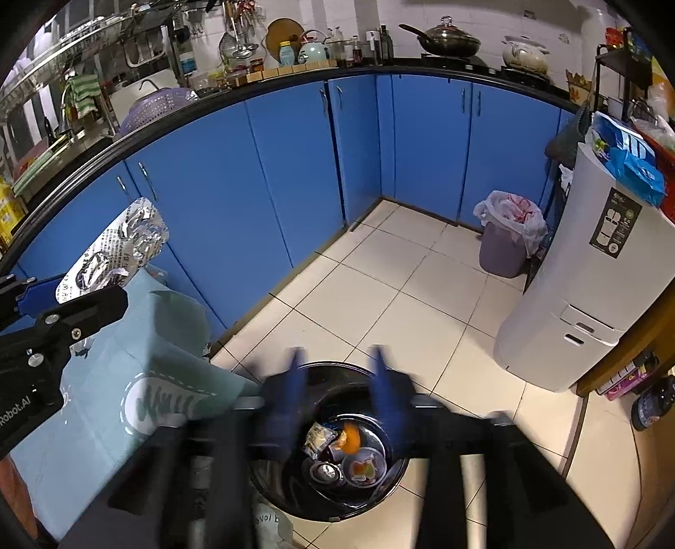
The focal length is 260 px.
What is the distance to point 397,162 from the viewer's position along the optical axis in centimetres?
124.6

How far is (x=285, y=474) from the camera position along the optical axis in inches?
15.33

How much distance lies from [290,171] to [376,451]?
2.864 ft

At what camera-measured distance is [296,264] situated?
1.104m

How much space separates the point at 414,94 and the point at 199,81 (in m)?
0.935

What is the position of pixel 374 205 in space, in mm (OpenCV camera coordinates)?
(208, -391, 1442)

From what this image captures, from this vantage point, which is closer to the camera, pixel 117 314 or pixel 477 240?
pixel 117 314

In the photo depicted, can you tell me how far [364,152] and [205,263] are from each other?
0.866 meters

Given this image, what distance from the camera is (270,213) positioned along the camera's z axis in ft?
2.887

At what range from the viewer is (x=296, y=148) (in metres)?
0.843

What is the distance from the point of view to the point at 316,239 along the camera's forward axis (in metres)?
1.152

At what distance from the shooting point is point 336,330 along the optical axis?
3.033ft

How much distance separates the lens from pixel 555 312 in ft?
1.588

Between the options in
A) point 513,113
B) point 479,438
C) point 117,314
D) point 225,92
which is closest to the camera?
point 479,438

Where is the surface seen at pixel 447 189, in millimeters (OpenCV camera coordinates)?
(538, -422, 1160)

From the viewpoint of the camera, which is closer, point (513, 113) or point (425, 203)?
point (513, 113)

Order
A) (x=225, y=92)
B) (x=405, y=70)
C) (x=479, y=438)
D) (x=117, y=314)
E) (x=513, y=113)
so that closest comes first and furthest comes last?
(x=479, y=438) < (x=117, y=314) < (x=225, y=92) < (x=513, y=113) < (x=405, y=70)

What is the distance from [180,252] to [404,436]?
75.4cm

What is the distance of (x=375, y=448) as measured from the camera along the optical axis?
1.398 ft

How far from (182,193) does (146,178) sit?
120 millimetres

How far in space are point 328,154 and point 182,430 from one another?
106.7cm

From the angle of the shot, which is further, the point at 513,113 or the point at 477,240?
the point at 477,240

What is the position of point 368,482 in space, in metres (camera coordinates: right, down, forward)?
(0.057, 0.378, 0.364)
